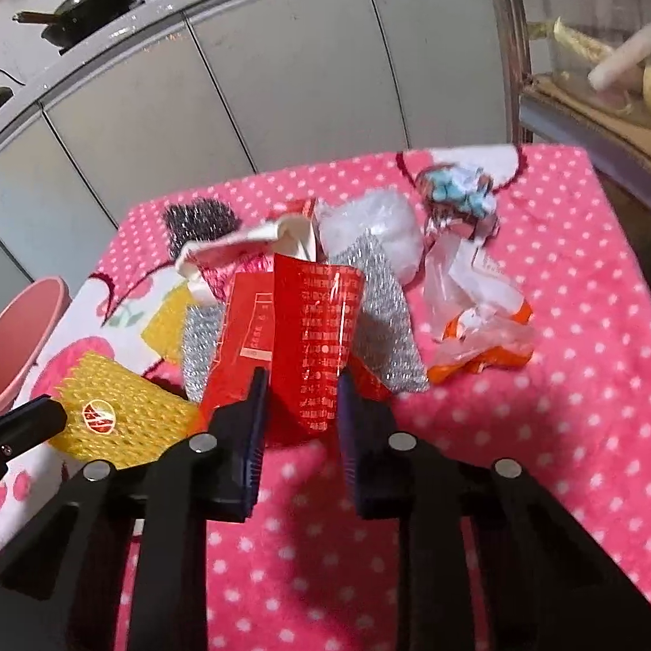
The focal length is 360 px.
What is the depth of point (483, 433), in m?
0.140
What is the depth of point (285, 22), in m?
0.597
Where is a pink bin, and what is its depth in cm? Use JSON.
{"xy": [13, 342], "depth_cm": 40.7}
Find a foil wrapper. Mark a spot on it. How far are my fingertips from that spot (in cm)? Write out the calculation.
Where the fingertips would meet: at (304, 382), depth ≈ 12.9 cm
Foil wrapper: at (384, 340), depth ≈ 17.8 cm
Ahead = object depth - fingertip depth = 17.8 - 12.9 = 4.9 cm
Right of the fingertips ≈ 4.2 cm
Down from the fingertips ≈ -0.8 cm
Total distance = √(ahead² + right² + down²) = √(4.9² + 4.2² + (-0.8)²) = 6.5 cm
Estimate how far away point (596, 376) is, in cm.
13.0
